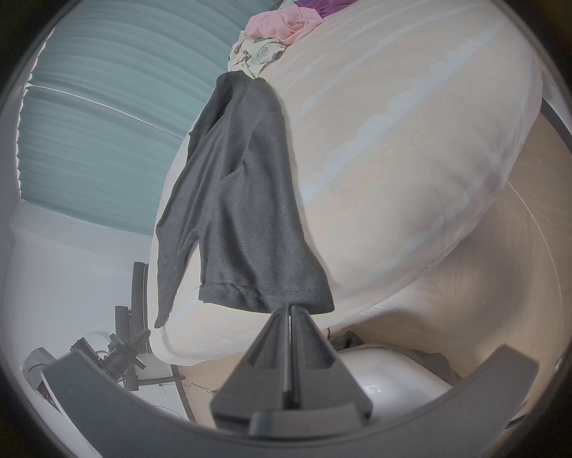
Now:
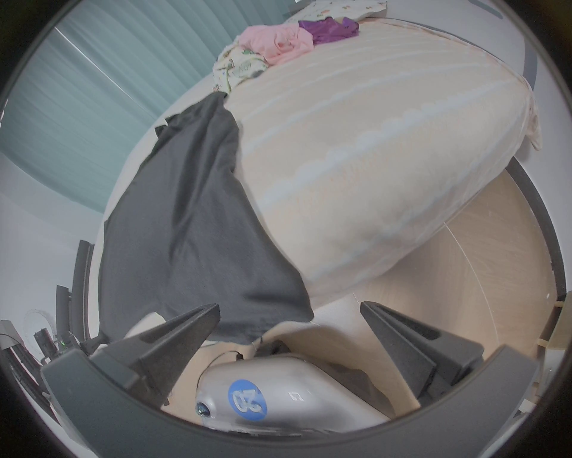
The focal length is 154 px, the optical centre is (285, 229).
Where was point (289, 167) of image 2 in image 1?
[373, 108]
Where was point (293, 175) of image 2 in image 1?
[383, 113]
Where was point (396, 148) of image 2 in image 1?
[469, 79]
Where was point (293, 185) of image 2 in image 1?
[389, 122]
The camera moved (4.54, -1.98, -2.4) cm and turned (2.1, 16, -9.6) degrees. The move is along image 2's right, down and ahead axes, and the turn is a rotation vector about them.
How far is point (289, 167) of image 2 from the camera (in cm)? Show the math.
Match in image 1: (373, 108)
Lens distortion: too large to triangulate
Depth ≈ 12.2 cm
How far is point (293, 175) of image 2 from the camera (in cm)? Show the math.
Match in image 1: (383, 113)
Lens distortion: too large to triangulate
Depth ≈ 11.8 cm
